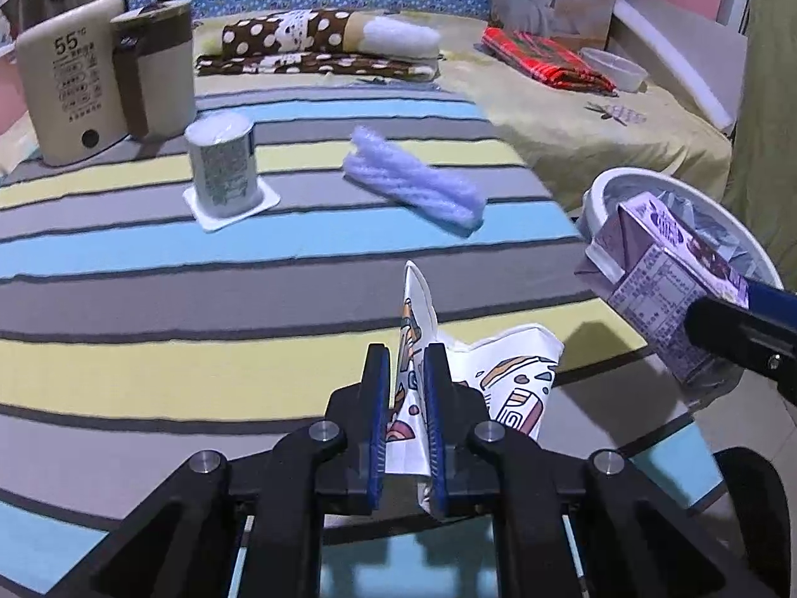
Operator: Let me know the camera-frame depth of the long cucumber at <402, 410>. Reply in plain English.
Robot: I don't see the long cucumber anywhere in the frame.
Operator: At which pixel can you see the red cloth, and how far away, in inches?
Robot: <547, 63>, 33 inches
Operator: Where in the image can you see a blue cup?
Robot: The camera can't see the blue cup from here.
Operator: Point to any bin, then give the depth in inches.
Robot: <623, 181>, 14 inches
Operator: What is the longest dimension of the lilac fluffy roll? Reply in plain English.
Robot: My estimate is 4 inches.
